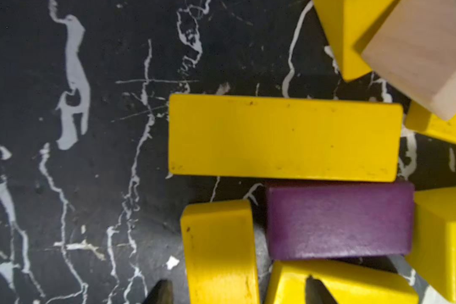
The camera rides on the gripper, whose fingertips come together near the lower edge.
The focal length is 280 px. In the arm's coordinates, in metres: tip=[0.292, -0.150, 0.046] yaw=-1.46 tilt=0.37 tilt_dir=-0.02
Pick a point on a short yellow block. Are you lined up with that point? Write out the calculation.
Short yellow block: pixel (222, 273)
Going straight down, the gripper lands at: (238, 261)
Error right in the picture ≈ -0.007 m
Error up in the picture ≈ -0.004 m
Picture right, in the arm's axes = (cos(yaw), sin(yaw)) = (cos(-1.46), sin(-1.46)) = (0.111, -0.994)
Picture up, in the arm's axes = (-sin(yaw), cos(yaw)) = (0.994, 0.111)
Move = error right × picture right + error up × picture up = -0.007 × (0.111, -0.994) + (-0.004) × (0.994, 0.111) = (-0.005, 0.007) m
New position = tip + move = (0.292, -0.150) + (-0.005, 0.007) = (0.287, -0.143) m
Length of the move = √((-0.005)² + 0.007²) = 0.009 m
Lined up (within 0.02 m)? 0.009 < 0.02, so yes
